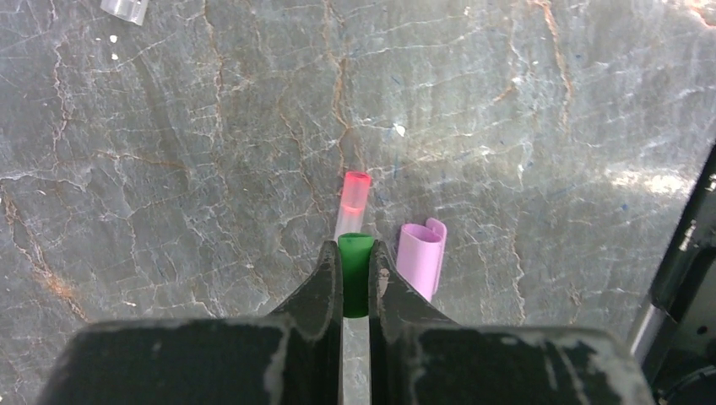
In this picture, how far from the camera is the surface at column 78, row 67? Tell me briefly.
16.0 cm, roughly.

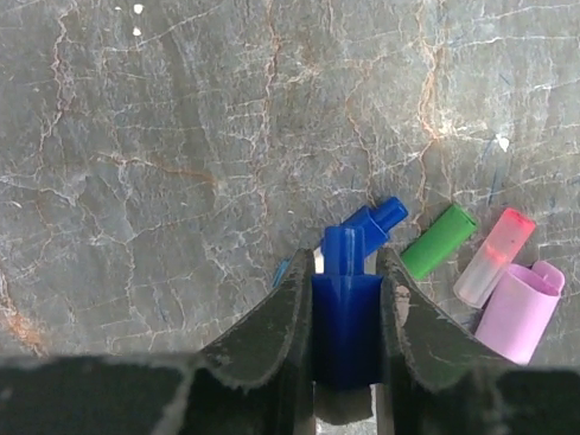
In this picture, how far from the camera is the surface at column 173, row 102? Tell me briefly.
18.0 cm, roughly.

